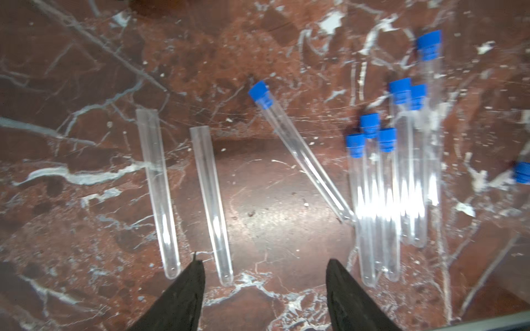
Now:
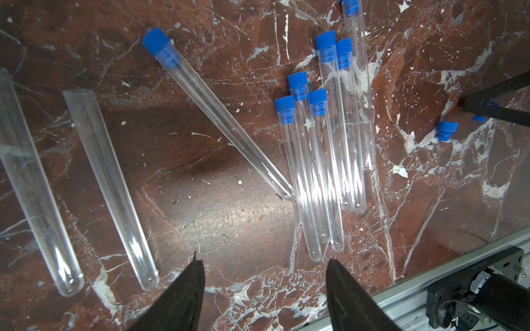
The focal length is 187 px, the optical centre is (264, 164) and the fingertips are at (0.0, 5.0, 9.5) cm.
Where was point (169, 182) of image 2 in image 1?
[250, 198]
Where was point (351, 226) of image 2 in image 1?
[407, 258]
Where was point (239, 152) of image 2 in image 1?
[309, 178]
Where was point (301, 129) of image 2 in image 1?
[366, 162]
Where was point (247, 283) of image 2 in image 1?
[301, 294]
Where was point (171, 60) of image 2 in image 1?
[268, 104]
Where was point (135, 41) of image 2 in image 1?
[240, 88]
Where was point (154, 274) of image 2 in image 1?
[229, 272]
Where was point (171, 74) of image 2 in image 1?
[263, 112]
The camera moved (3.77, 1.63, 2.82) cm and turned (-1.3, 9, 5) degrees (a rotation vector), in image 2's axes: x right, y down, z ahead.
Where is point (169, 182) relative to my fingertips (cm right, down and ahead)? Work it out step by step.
In image 1: (250, 198)
Lens distortion: small
Without the rotation = (250, 198) rotated by (1.3, -9, -5) degrees = (223, 197)
Disparity in x = 223 - 169 = 54 px
Pixels from centre = 223 - 264 = -41 px
Depth = (focal length * move right - pixels from centre * move ahead) / disparity = (187 * 3.77 - (-41) * 2.82) / 54 = (704.99 - (-115.62)) / 54 = 820.61 / 54 = 15.2 cm
Right of the camera ~ -7.7 cm
Down from the camera ~ 1.3 cm
Offset = (right, down, depth) - fingertips = (-7.7, 1.3, 15.2) - (0.0, 5.0, 9.5) = (-7.7, -3.7, 5.7) cm
Between the fingers? no
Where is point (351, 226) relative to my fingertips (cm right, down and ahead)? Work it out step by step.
In image 1: (407, 258)
Lens distortion: small
Without the rotation = (407, 258) rotated by (1.3, -9, -5) degrees = (370, 234)
Disparity in x = 370 - 351 = 19 px
Pixels from centre = 370 - 264 = 106 px
Depth = (focal length * move right - pixels from centre * move ahead) / disparity = (187 * 3.77 - 106 * 2.82) / 19 = (704.99 - 298.92) / 19 = 406.07 / 19 = 21.4 cm
Right of the camera ~ 10.1 cm
Down from the camera ~ 6.7 cm
Offset = (right, down, depth) - fingertips = (10.1, 6.7, 21.4) - (0.0, 5.0, 9.5) = (10.1, 1.7, 11.9) cm
Between the fingers? no
